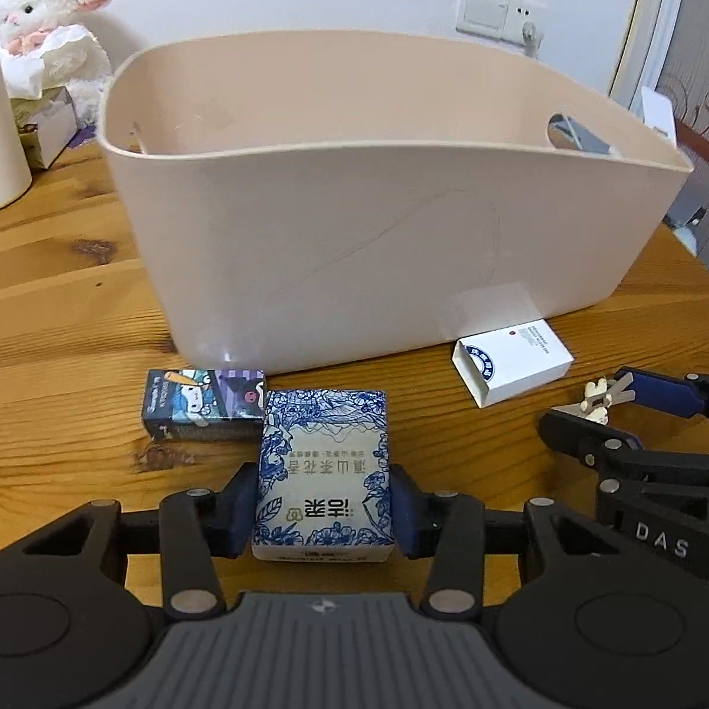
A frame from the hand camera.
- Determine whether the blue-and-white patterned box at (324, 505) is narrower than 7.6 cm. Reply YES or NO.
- YES
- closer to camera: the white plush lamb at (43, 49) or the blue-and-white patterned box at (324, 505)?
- the blue-and-white patterned box
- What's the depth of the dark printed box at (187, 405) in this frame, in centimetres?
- approximately 16.4 cm
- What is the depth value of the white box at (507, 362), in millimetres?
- approximately 196 mm
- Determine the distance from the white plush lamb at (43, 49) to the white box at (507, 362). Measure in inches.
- approximately 20.3 in
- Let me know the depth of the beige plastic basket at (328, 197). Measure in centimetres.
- approximately 11.7 cm
